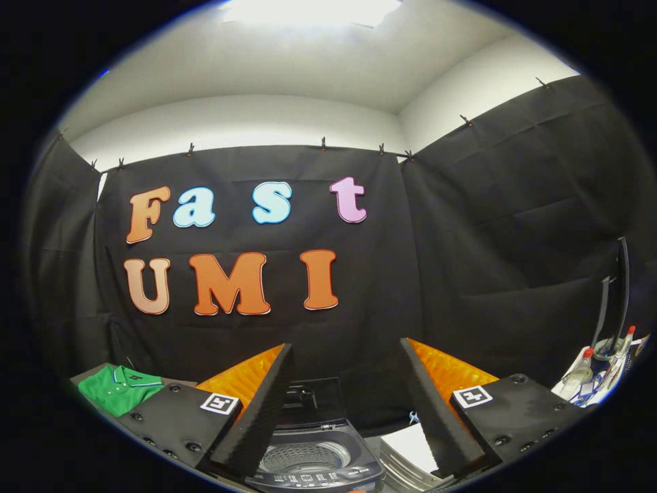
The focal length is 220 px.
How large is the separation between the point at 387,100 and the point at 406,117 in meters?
0.34

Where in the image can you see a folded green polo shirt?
(118, 389)

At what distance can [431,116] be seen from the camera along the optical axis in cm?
166.3

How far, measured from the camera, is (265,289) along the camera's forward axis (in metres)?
1.00

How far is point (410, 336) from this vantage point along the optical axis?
3.507 ft

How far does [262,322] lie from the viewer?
966 mm

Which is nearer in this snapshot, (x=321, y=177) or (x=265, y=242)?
(x=265, y=242)

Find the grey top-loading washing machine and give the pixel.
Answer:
(311, 458)

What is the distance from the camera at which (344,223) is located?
1.18 m

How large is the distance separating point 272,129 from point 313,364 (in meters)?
2.16

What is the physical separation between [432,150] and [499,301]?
1082mm

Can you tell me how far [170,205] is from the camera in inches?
40.19

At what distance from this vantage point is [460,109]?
1.28 metres

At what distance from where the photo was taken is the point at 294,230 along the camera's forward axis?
1.11 meters

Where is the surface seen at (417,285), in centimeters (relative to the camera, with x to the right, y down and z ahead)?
(49.3, 24.4, 115.7)

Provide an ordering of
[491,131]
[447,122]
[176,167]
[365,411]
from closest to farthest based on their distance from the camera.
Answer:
[491,131]
[365,411]
[176,167]
[447,122]

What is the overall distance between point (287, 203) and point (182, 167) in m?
0.77

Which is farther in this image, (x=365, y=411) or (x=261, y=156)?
(x=261, y=156)

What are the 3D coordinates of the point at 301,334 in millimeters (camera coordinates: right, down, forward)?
(-134, 475, 983)
